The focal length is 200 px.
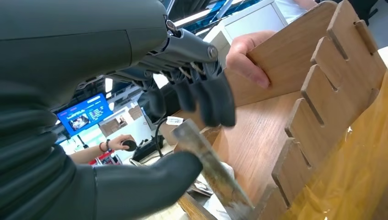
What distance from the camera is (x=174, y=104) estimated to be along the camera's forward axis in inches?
30.88

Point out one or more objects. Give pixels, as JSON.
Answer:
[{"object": "card", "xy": [207, 167]}, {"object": "wooden rack", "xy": [293, 119]}]
